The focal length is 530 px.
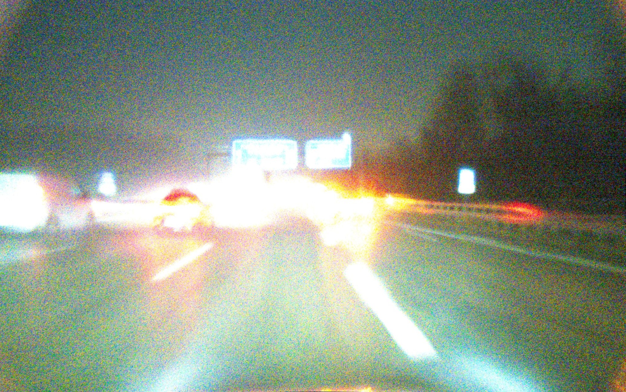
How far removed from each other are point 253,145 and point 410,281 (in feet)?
226

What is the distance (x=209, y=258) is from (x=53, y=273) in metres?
3.59

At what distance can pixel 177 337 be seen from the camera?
575 cm

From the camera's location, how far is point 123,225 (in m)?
34.4

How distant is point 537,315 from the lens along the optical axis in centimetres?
697

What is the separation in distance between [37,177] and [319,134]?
62.5 metres

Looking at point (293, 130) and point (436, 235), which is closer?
point (436, 235)

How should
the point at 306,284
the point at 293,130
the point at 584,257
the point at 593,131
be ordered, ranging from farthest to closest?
the point at 293,130, the point at 593,131, the point at 584,257, the point at 306,284

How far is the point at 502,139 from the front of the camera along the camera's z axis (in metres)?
31.0

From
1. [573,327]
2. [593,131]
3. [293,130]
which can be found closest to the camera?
[573,327]

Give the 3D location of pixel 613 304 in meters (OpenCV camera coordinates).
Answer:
(4.35, 1.57, 7.75)

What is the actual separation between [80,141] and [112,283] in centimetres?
2715

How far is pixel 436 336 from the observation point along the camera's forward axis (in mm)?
5929

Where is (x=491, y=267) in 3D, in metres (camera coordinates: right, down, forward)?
(3.88, 1.58, 11.75)

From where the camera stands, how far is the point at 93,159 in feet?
111

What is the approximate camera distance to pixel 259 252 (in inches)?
552

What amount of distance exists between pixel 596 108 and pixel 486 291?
18020 millimetres

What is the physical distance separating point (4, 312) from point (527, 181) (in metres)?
27.6

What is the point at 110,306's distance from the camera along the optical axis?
7.21 m

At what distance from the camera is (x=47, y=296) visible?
786 centimetres

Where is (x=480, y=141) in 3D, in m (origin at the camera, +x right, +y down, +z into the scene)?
(9.65, -2.89, 31.32)

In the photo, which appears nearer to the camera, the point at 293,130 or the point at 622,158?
the point at 622,158

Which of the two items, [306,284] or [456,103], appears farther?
[456,103]
